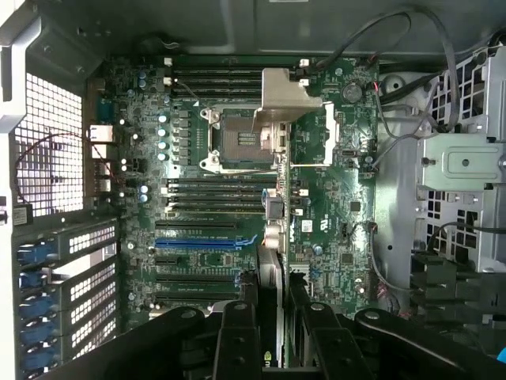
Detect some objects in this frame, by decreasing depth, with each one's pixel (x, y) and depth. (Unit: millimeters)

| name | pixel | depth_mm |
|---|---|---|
| black cable | [410, 111] | 352 |
| black cable | [417, 66] | 350 |
| black cable | [395, 305] | 348 |
| black cable | [398, 94] | 348 |
| green computer motherboard | [195, 177] | 346 |
| black cable | [430, 248] | 315 |
| black cable | [322, 65] | 309 |
| black cable | [19, 161] | 220 |

